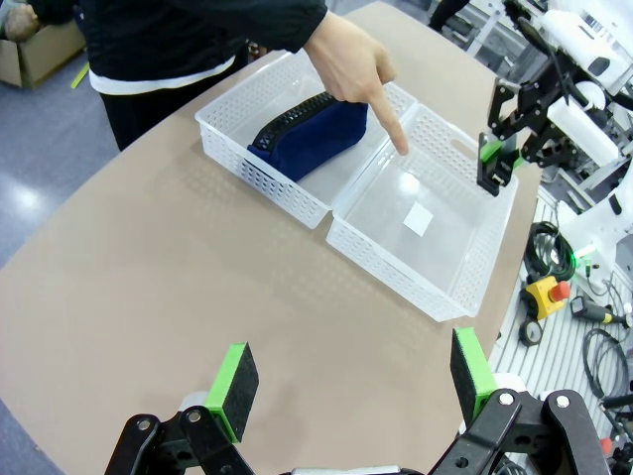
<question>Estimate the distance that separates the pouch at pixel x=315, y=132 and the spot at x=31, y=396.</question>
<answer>About 49.5 cm apart.</answer>
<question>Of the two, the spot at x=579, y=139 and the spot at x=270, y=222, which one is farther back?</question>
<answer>Looks like the spot at x=270, y=222.</answer>
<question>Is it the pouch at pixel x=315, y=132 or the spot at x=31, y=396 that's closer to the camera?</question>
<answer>The spot at x=31, y=396, I think.</answer>
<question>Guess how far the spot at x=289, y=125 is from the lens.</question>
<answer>The depth is 42.5 cm.</answer>
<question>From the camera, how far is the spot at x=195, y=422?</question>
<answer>The depth is 8.7 cm.</answer>
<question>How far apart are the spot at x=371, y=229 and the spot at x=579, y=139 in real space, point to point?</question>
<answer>30.6 cm</answer>
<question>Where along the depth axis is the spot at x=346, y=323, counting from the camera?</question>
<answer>Roughly 43.2 cm.</answer>
